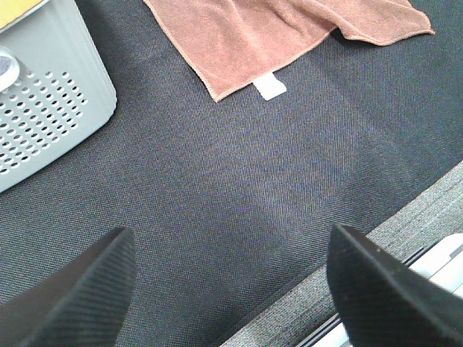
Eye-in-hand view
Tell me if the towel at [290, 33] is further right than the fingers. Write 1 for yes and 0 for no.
1
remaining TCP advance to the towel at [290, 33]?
approximately 35.7 cm
